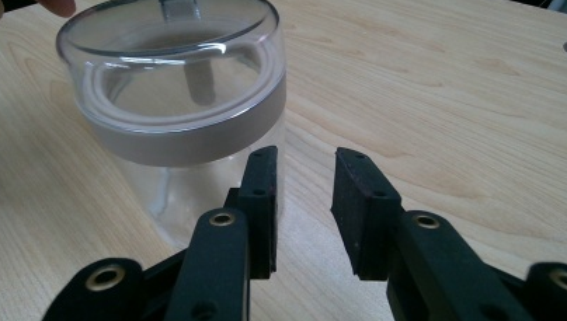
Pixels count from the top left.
Between the point at <79, 306> and the point at <368, 60>, which is at greater depth? Answer in JSON.
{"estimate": "point at <368, 60>"}
What's nearer the camera in this picture, the point at <430, 131> or the point at <274, 74>? Answer in JSON.
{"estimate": "point at <274, 74>"}
depth check: the point at <35, 111> vs the point at <17, 304>, which is farther
Answer in JSON.
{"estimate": "point at <35, 111>"}
How far apart are the point at <368, 60> and the point at <79, 306> in real space, point to point (cm)? Answer in JSON.
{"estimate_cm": 29.2}
